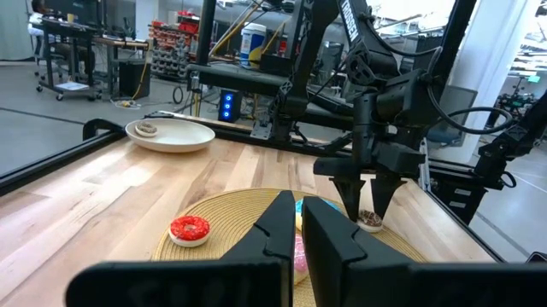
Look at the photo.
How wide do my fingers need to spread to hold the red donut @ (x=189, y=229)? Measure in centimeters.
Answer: 4.5 cm
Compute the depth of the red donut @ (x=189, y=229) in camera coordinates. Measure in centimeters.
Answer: 33.1 cm
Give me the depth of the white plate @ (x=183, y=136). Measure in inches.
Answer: 26.6 in
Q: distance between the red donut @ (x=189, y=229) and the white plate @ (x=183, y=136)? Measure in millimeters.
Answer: 391 mm
